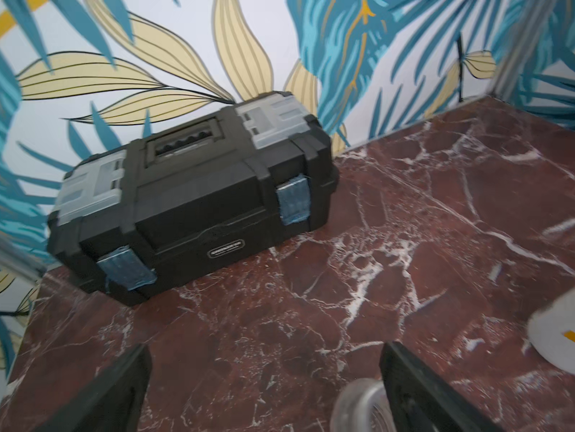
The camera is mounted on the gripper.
For the surface at <507, 82> and the surface at <87, 170>, which is farther from the camera? the surface at <507, 82>
Checking: how far is the surface at <242, 274> from my camera right now? (in millimetres) 417 mm
the surface at <463, 379> further from lens than the surface at <358, 264> no
Any idea how far the surface at <142, 95> is from the surface at <358, 264>? (in millimetres) 444 mm
Tell me how far it is between the surface at <142, 357> and the surface at <507, 82>. (in millimetres) 911 mm
What depth would a depth sensor at the camera report for the surface at <142, 357>? (in millimetres) 84 mm
